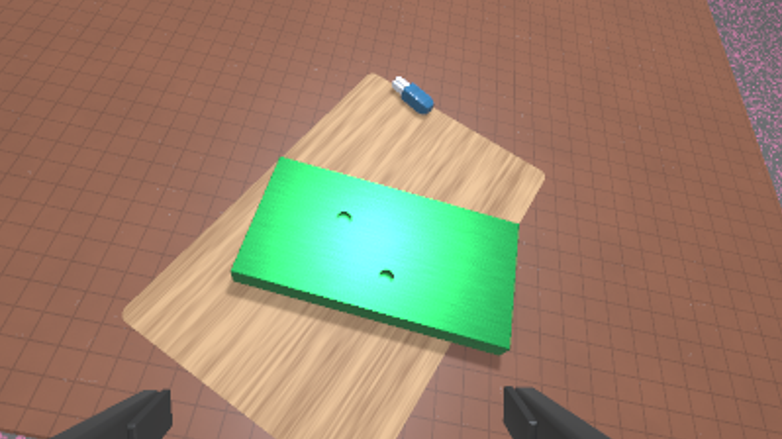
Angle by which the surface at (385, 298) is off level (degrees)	0°
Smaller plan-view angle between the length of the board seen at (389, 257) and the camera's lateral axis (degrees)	12°
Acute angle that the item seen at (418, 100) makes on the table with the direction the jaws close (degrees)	46°
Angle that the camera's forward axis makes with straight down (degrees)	33°
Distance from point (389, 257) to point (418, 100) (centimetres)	17.7 cm
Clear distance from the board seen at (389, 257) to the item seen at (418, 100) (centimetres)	10.8 cm
